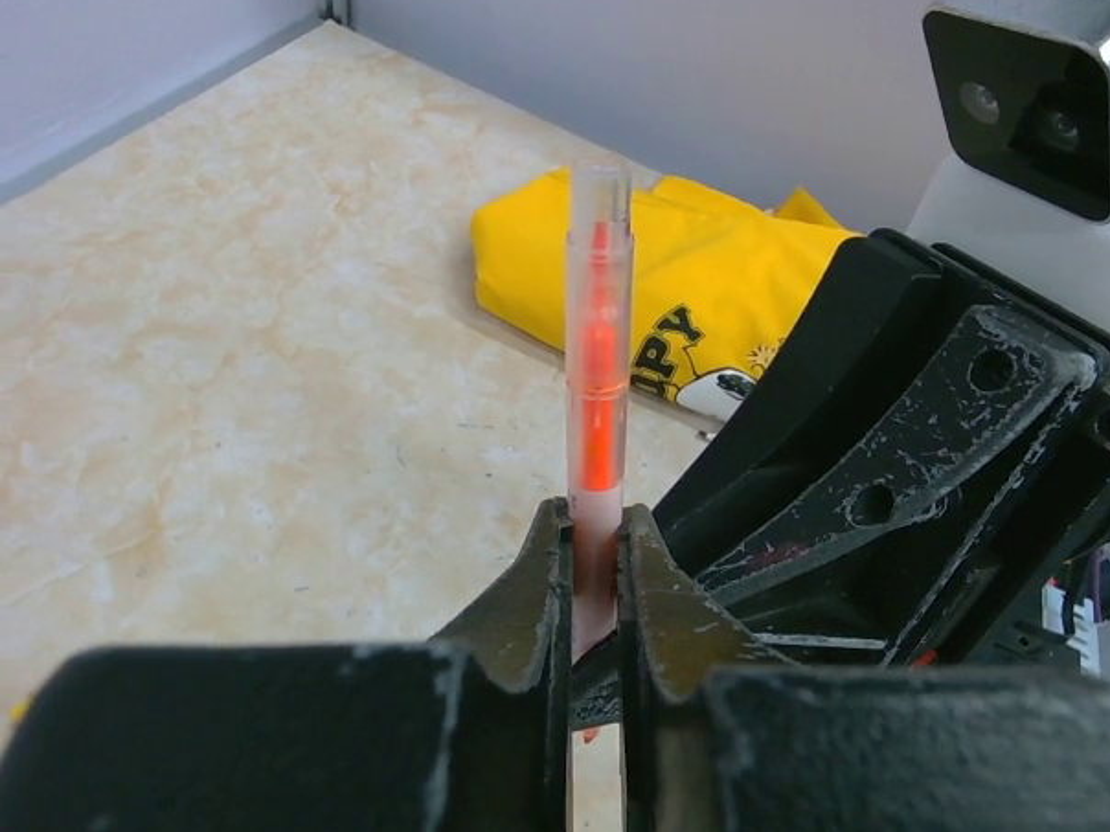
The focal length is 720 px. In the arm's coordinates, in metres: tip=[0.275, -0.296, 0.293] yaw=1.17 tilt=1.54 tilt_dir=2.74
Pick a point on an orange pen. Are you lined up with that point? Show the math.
Orange pen: pixel (598, 309)
Going straight down, the gripper lands at: (602, 523)
Error right in the image ≈ -0.010 m
Error up in the image ≈ 0.003 m
Image right, in the arm's axes = (cos(yaw), sin(yaw)) = (cos(1.17), sin(1.17)) = (0.390, 0.921)
Image up, in the arm's axes = (-sin(yaw), cos(yaw)) = (-0.921, 0.390)
Move = error right × image right + error up × image up = -0.010 × (0.390, 0.921) + 0.003 × (-0.921, 0.390) = (-0.007, -0.008) m
Goal = tip + move = (0.275, -0.296) + (-0.007, -0.008) = (0.268, -0.304) m
Distance to move = √((-0.007)² + (-0.008)²) = 0.011 m
Lined up (within 0.02 m)? 0.011 < 0.02, so yes
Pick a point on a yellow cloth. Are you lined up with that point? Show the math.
Yellow cloth: pixel (728, 272)
Going straight down, the gripper lands at: (602, 523)
Error right in the image ≈ 0.136 m
Error up in the image ≈ 0.366 m
Image right, in the arm's axes = (cos(yaw), sin(yaw)) = (cos(1.17), sin(1.17)) = (0.390, 0.921)
Image up, in the arm's axes = (-sin(yaw), cos(yaw)) = (-0.921, 0.390)
Move = error right × image right + error up × image up = 0.136 × (0.390, 0.921) + 0.366 × (-0.921, 0.390) = (-0.284, 0.268) m
Goal = tip + move = (0.275, -0.296) + (-0.284, 0.268) = (-0.009, -0.028) m
Distance to move = √((-0.284)² + 0.268²) = 0.390 m
Lined up (within 0.02 m)? 0.390 ≥ 0.02, so no
